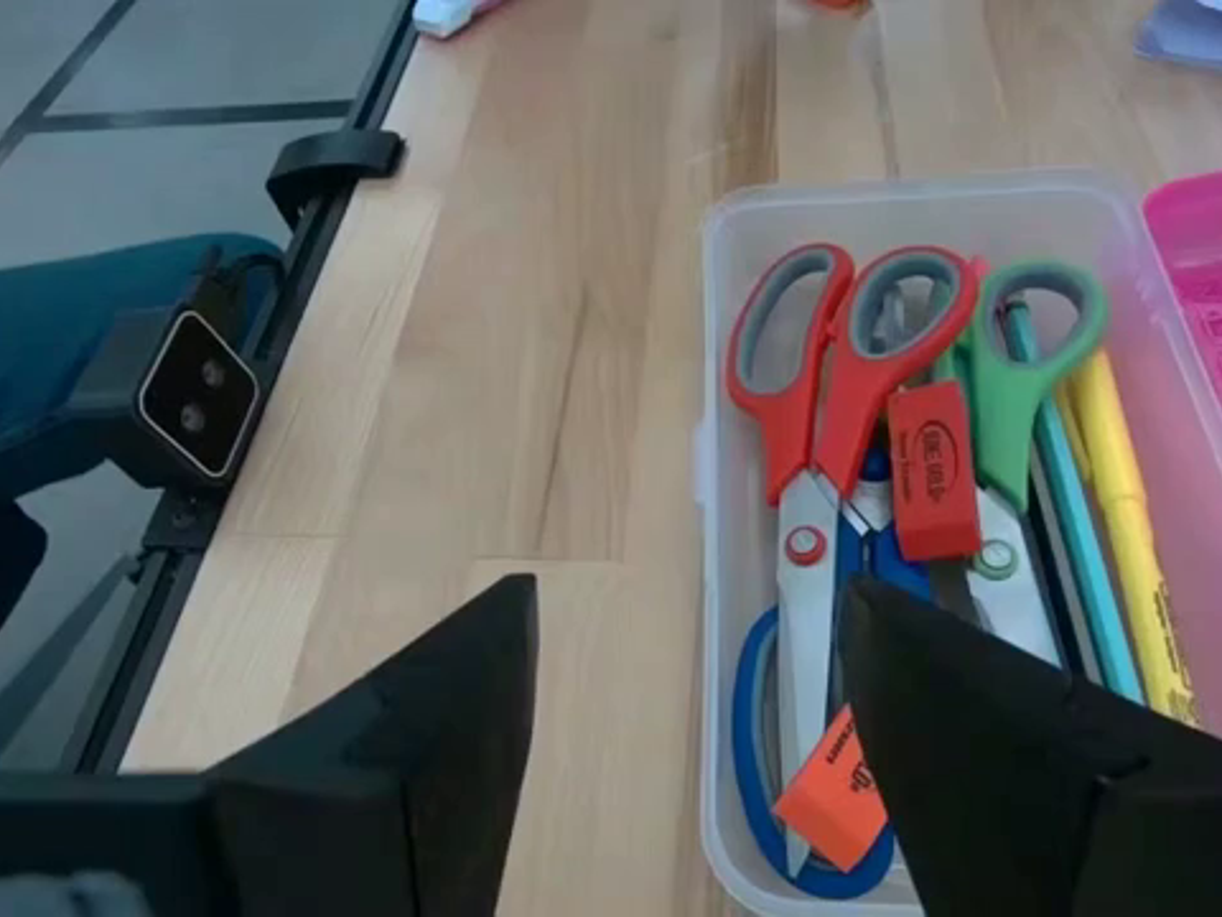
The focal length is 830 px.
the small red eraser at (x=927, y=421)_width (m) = 0.019
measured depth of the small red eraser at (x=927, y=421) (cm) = 22.7
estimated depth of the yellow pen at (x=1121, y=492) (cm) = 22.2
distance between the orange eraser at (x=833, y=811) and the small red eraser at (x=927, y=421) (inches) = 4.2
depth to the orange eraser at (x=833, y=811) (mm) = 178
